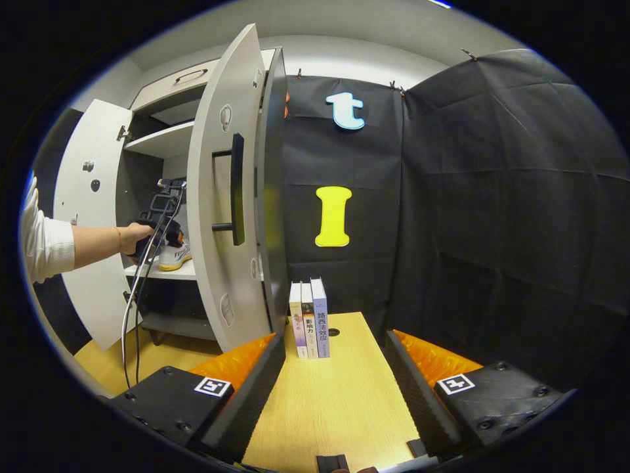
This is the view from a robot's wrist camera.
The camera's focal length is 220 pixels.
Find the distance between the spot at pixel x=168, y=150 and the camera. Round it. Approx. 57 centimetres.
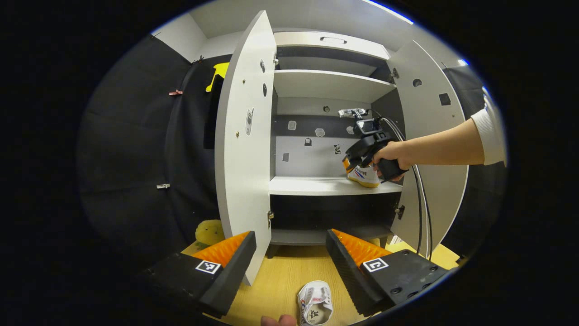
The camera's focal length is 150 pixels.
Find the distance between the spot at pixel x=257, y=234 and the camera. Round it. Approx. 29 centimetres.
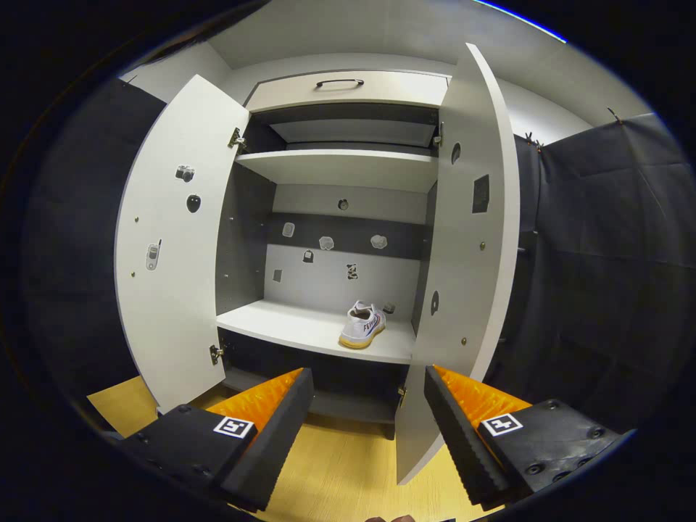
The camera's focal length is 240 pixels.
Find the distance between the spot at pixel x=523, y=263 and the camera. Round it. Approx. 83 centimetres.
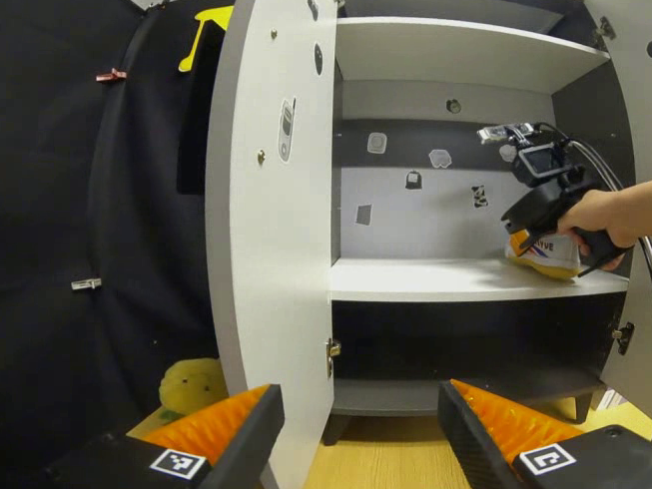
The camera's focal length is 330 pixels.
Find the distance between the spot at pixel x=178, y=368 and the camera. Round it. Approx. 54 centimetres.
